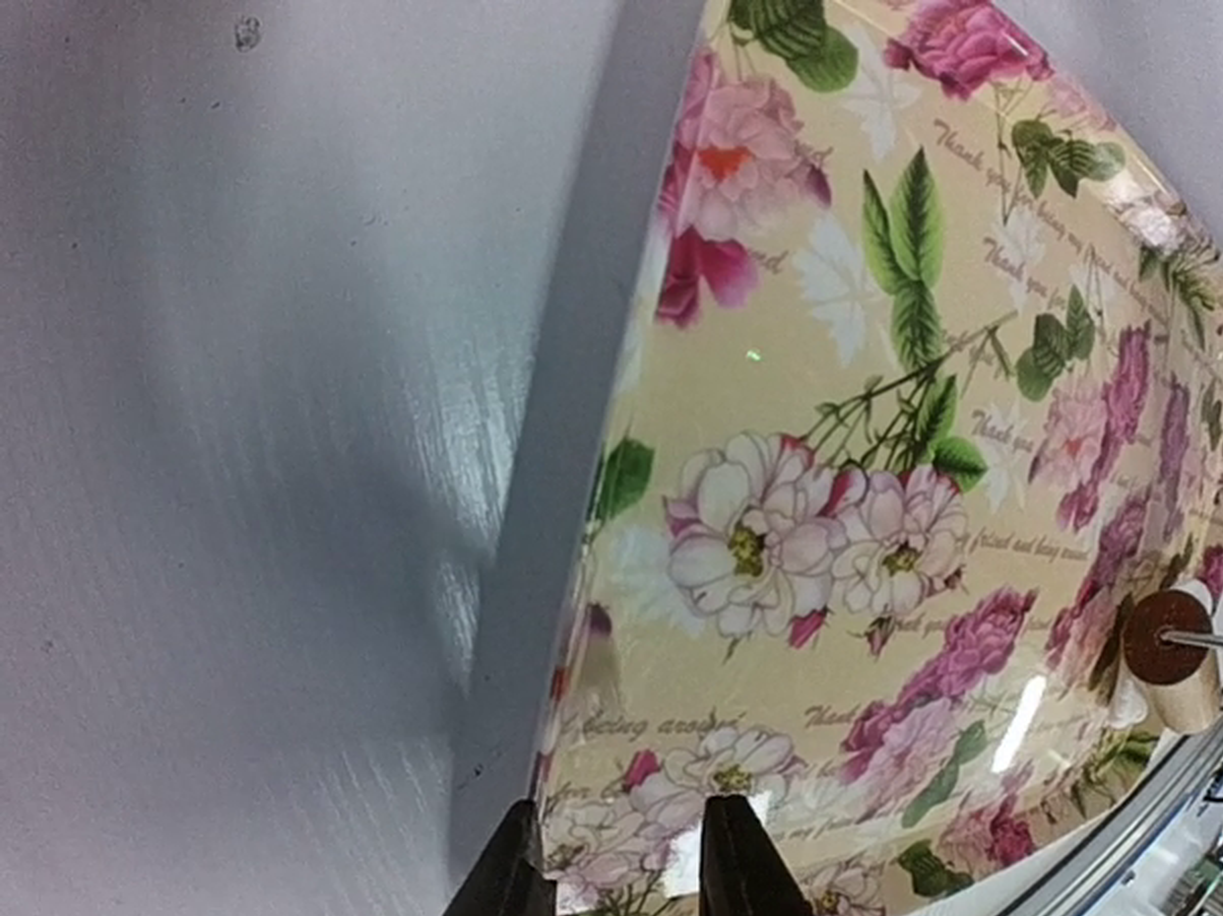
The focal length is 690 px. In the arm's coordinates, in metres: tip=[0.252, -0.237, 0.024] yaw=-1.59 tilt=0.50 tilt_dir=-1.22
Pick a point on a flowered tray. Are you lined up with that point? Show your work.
Flowered tray: at (945, 395)
Going straight down, the gripper lands at: (578, 748)
Error right in the picture ~ 0.078 m
Error up in the picture ~ 0.056 m
Picture right, in the arm's axes = (cos(yaw), sin(yaw)) = (cos(-1.59), sin(-1.59)) = (-0.019, -1.000)
Picture up, in the arm's axes = (-sin(yaw), cos(yaw)) = (1.000, -0.019)
Move = error right * picture right + error up * picture up = 0.078 * (-0.019, -1.000) + 0.056 * (1.000, -0.019) = (0.055, -0.079) m
New position = tip + move = (0.252, -0.237) + (0.055, -0.079) = (0.307, -0.316) m
Distance to move = sqrt(0.055**2 + (-0.079)**2) = 0.096 m
Lined up (within 0.02 m)? 0.096 >= 0.02, so no
